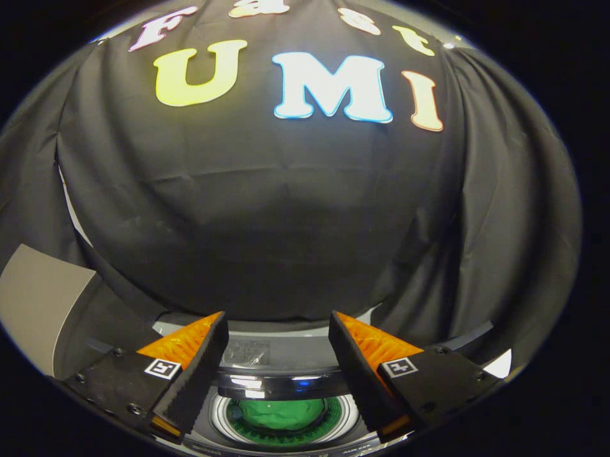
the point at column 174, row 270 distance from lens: 0.73 metres
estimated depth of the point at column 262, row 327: 0.99 metres
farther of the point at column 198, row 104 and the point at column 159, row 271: the point at column 159, row 271
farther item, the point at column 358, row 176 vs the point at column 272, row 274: the point at column 272, row 274
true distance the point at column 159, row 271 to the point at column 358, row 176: 0.90 metres
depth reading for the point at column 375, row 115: 0.54 metres
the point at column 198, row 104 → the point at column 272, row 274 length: 0.77 metres
